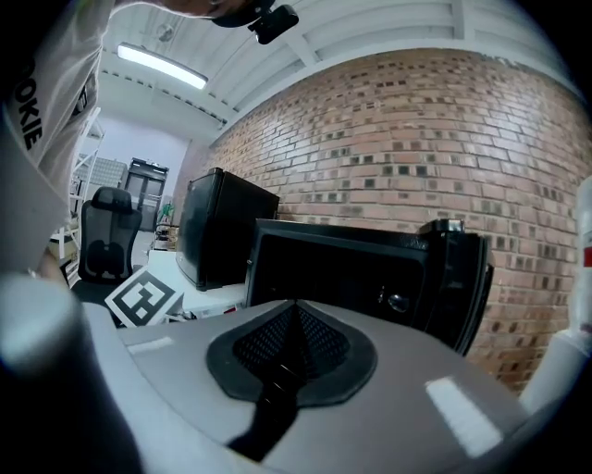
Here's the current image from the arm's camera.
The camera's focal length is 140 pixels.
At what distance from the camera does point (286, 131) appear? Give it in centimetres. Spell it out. Eighty-six centimetres.
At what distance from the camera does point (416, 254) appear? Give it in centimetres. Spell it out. Fourteen centimetres.
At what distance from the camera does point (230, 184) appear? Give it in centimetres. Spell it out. Fifty centimetres.
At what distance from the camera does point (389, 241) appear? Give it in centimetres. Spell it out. Sixteen centimetres.
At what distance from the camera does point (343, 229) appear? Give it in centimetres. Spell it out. Twenty centimetres.
